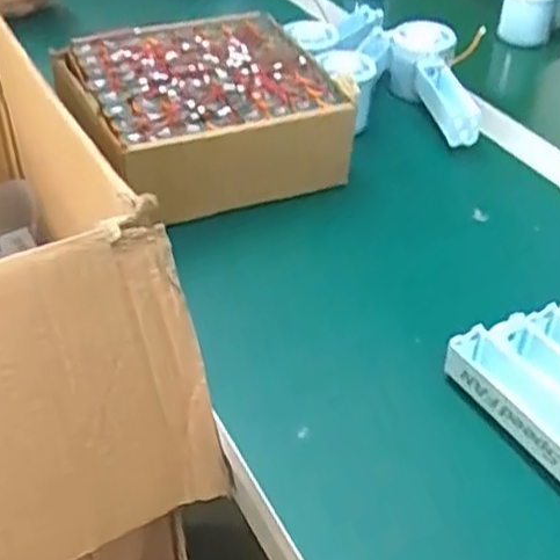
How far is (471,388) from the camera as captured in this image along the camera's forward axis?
46.1cm

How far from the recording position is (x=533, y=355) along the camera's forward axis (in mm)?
484

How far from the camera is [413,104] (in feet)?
2.38

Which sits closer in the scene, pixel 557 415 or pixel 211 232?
pixel 557 415

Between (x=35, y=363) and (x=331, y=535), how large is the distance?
556 mm

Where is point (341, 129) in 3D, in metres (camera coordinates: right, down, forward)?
(0.045, -0.112, 0.576)

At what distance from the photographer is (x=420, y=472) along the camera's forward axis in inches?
32.91

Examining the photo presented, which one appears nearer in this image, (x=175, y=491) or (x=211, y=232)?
(x=175, y=491)

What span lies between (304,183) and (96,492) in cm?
28.4

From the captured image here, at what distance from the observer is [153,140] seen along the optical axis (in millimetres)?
537

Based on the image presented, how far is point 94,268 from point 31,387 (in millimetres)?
70

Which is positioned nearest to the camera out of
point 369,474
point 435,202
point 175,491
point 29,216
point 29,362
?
point 29,362

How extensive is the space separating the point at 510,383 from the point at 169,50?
36.0 centimetres

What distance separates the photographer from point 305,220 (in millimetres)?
642

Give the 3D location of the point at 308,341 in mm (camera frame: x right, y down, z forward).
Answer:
(27, 58, 743)

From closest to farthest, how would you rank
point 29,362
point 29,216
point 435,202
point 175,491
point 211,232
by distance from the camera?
point 29,362
point 175,491
point 211,232
point 435,202
point 29,216

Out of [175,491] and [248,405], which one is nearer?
[175,491]

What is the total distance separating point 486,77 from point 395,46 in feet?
0.61

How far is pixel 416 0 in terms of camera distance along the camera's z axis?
1.00m

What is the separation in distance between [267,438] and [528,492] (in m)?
0.27

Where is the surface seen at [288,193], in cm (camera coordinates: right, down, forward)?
(0.6, -6.8, 61.1)

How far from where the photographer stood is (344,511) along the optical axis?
86.3cm

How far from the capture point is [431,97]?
0.71 m
